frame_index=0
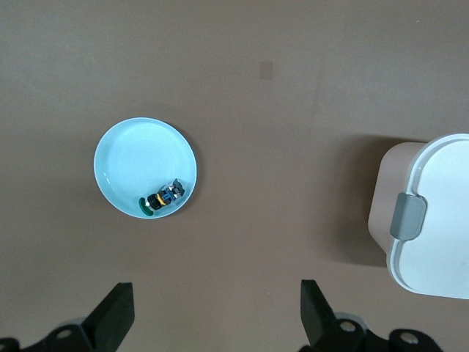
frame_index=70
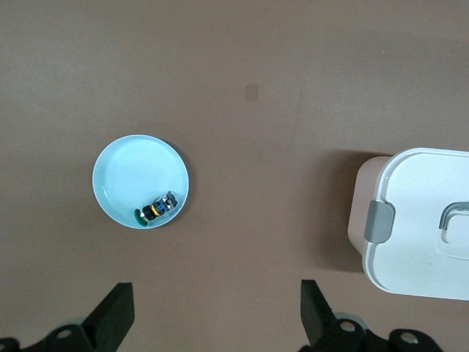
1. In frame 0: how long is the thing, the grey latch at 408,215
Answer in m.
Around 0.066 m
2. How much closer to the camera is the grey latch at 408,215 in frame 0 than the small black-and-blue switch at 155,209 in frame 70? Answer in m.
0.159 m
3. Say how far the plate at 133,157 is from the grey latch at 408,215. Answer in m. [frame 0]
Around 0.454 m
